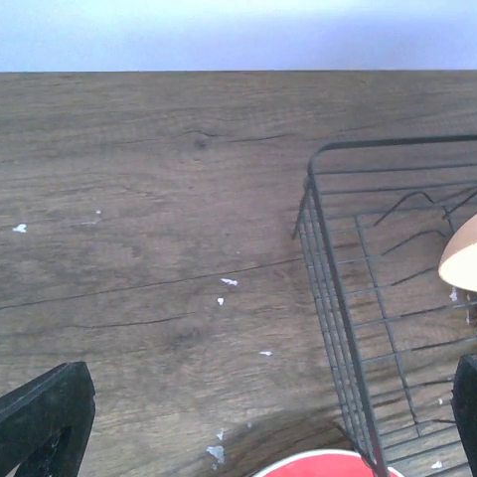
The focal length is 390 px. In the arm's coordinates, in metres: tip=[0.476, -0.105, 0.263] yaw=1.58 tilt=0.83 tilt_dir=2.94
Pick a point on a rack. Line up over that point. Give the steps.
Rack: at (384, 204)
Where the gripper would land: (206, 390)
Error right in the picture ~ 0.181 m
Error up in the picture ~ 0.186 m
Picture right, in the arm's axes = (cos(yaw), sin(yaw)) = (cos(1.58), sin(1.58)) = (-0.009, 1.000)
Picture up, in the arm's axes = (-sin(yaw), cos(yaw)) = (-1.000, -0.009)
Move = error right * picture right + error up * picture up = 0.181 * (-0.009, 1.000) + 0.186 * (-1.000, -0.009) = (-0.188, 0.179) m
New position = tip + move = (0.476, -0.105) + (-0.188, 0.179) = (0.288, 0.074) m
Distance to move = sqrt((-0.188)**2 + 0.179**2) = 0.260 m
Lined up already (within 0.02 m)? 0.260 >= 0.02, so no
